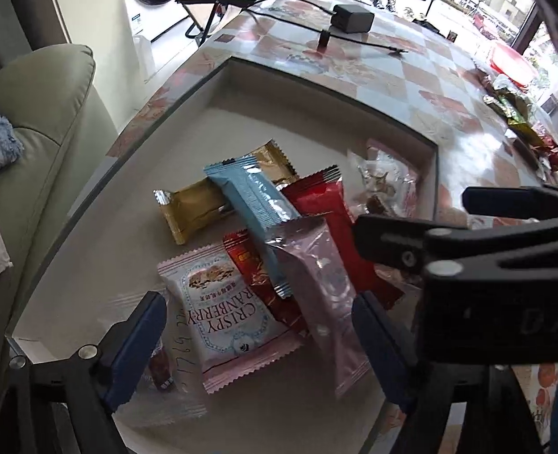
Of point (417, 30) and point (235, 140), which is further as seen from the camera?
point (417, 30)

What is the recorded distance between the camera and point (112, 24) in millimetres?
580

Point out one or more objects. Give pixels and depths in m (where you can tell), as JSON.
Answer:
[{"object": "gold wrapper", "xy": [193, 208], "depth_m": 0.163}, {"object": "light blue wrapper", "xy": [256, 203], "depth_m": 0.149}, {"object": "pale pink foil wrapper", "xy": [318, 288], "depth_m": 0.120}, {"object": "pink-and-white cranberry crisp packet", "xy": [220, 320], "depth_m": 0.131}, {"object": "red wrapper", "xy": [323, 208]}]

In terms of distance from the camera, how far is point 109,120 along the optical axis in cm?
53.3

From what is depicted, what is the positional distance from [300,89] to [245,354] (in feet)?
0.682

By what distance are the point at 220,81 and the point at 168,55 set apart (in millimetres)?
1236

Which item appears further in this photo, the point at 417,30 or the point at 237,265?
the point at 417,30

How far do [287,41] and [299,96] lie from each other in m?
0.150

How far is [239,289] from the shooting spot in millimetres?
138

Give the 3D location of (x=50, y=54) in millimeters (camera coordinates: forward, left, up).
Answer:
(327, 460, 357)

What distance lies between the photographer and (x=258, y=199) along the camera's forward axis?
15.1cm

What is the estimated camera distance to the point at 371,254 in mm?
100

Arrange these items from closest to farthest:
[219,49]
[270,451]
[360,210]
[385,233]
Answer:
[385,233]
[270,451]
[360,210]
[219,49]

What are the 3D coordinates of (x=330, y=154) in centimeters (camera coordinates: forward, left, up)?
(21.8, -4.3, 5.9)

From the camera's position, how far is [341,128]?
22.8cm

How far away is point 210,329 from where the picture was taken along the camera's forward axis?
0.420 feet

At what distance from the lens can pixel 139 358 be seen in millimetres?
76

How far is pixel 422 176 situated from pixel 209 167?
0.176 m
